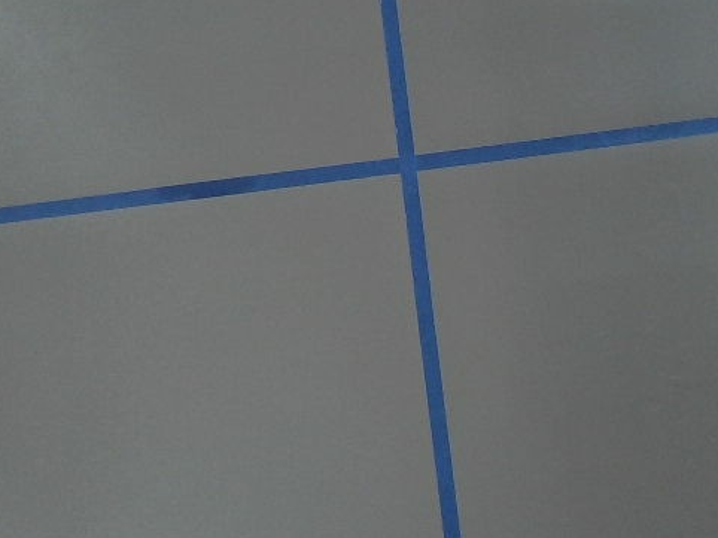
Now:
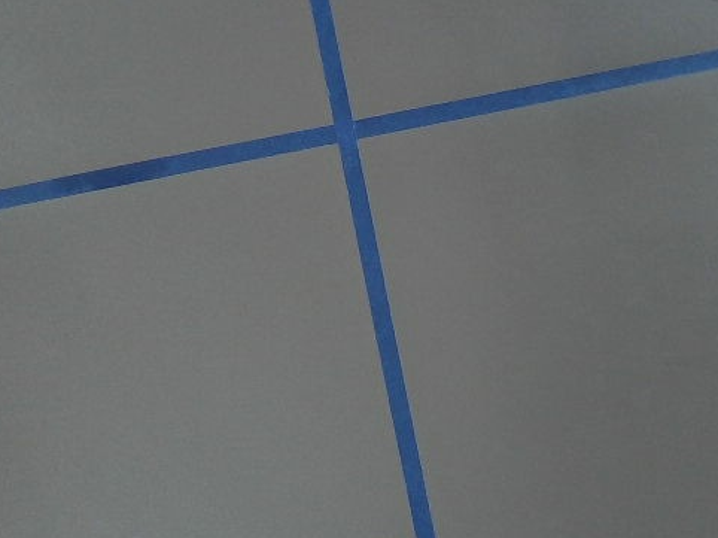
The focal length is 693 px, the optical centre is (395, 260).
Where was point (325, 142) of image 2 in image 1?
[390, 172]
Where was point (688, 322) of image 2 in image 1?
[697, 351]
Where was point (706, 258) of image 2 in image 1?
[717, 296]
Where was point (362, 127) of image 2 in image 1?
[422, 161]
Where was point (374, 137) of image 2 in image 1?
[432, 170]
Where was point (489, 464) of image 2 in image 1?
[511, 462]
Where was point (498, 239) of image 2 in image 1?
[533, 265]
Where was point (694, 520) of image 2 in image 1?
[692, 529]
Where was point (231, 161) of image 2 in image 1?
[308, 182]
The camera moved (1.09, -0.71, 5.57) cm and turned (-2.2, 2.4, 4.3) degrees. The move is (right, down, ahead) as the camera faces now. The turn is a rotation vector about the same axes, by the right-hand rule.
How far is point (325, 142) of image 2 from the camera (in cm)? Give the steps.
Match in image 1: (390, 172)
Lens distortion: small
Without the rotation = (390, 172) rotated by (2.2, -2.4, -4.3) degrees = (353, 146)
Shift in x = 353 - 325 = 28 px
Pixels from centre = 353 - 395 = -42 px
Depth = (focal length * move right - pixels from centre * move ahead) / shift = (693 * 1.09 - (-42) * 5.57) / 28 = (755.37 - (-233.94)) / 28 = 989.31 / 28 = 35.3 cm
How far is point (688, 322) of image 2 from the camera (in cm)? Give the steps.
Match in image 1: (697, 351)
Lens distortion: small
Without the rotation = (697, 351) rotated by (2.2, -2.4, -4.3) degrees = (667, 301)
Shift in x = 667 - 688 = -21 px
Pixels from centre = 667 - 395 = 272 px
Depth = (focal length * move right - pixels from centre * move ahead) / shift = (693 * 1.09 - 272 * 5.57) / (-21) = (755.37 - 1515.04) / (-21) = -759.67 / (-21) = 36.2 cm
